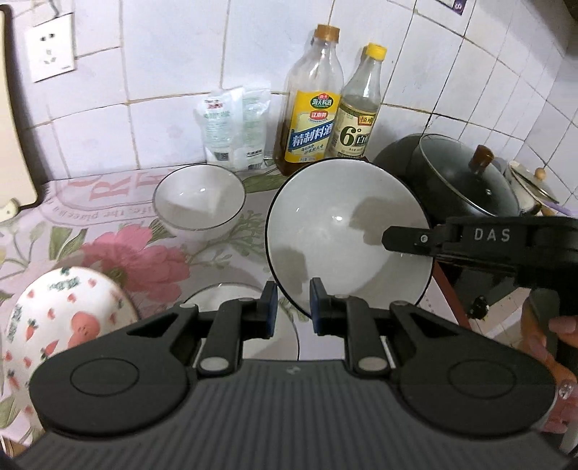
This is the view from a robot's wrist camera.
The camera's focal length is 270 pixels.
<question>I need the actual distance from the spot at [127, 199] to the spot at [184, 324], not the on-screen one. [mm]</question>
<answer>372</answer>
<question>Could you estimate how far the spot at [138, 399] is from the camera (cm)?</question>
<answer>4.3</answer>
